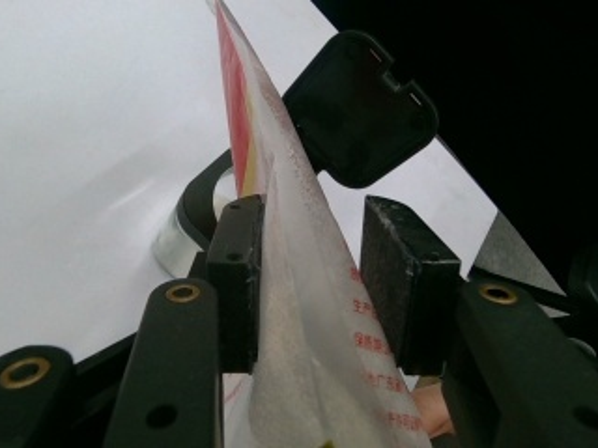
The camera's distance to the frosted food pouch near [298, 308] comes out to 3.2 inches.
Of the spot at pixel [451, 288] and the spot at pixel [47, 90], the more distant from the viewpoint is the spot at pixel [47, 90].
Between the spot at pixel [412, 161] and the spot at pixel [288, 96], the one closer to the camera is the spot at pixel [288, 96].
Of the spot at pixel [501, 344] and the spot at pixel [412, 140], the one sitting further away is the spot at pixel [412, 140].
The z-distance from the camera to the spot at pixel [425, 273] is 3.1 inches.
